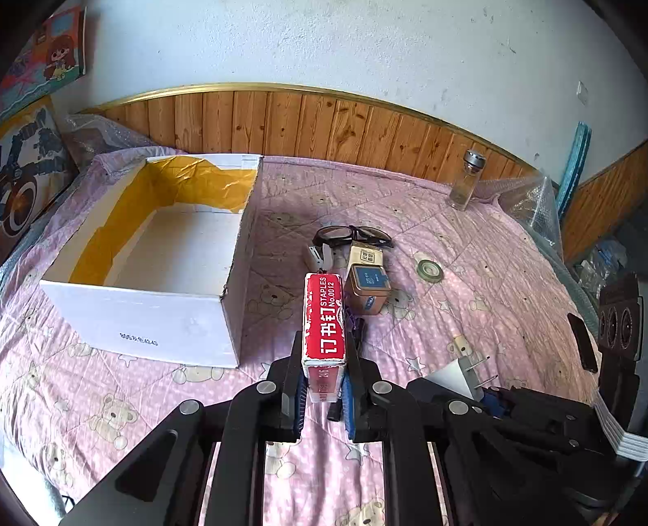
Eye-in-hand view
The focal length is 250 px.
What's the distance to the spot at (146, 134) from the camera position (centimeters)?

around 54.8 cm

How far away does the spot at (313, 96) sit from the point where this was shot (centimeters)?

around 56.2 cm

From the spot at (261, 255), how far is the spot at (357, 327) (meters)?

around 0.187 m

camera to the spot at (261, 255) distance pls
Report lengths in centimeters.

around 38.5 cm

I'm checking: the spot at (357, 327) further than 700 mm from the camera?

no

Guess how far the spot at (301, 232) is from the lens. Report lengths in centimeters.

around 44.6 cm

